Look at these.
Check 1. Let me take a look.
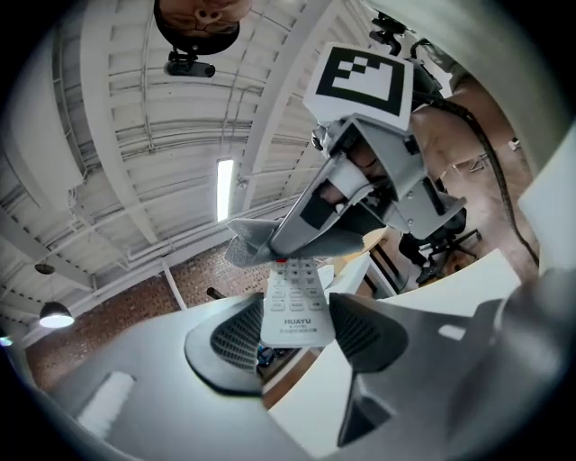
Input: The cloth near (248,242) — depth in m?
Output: 0.14
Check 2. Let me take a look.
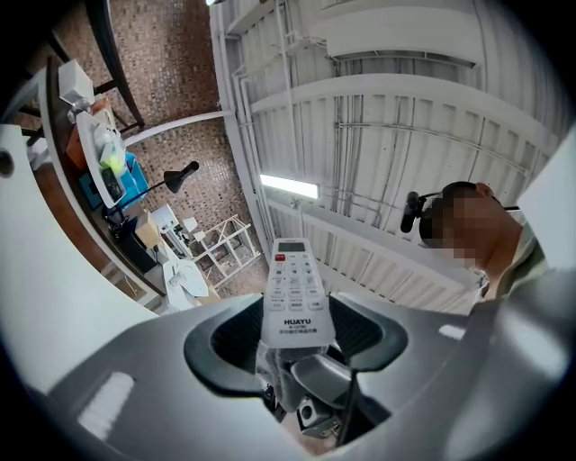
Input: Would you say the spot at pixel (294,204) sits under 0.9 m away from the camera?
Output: no
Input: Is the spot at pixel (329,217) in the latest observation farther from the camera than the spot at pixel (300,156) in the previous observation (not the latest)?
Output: no
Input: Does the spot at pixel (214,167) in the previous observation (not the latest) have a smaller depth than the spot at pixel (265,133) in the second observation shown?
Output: yes
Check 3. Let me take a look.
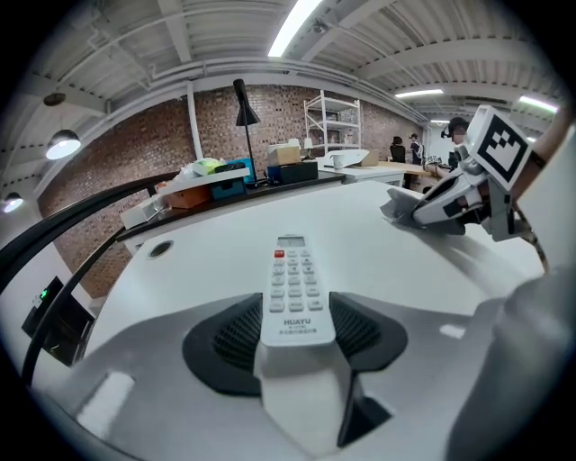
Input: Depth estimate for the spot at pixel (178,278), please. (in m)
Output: 0.15
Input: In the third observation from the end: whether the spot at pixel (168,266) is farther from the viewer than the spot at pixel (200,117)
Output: yes
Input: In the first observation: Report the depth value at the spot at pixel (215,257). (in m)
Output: 2.55
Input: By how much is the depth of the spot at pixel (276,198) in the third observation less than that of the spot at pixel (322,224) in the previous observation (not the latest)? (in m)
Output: 1.59
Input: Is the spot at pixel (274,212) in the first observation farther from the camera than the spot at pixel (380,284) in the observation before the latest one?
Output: yes
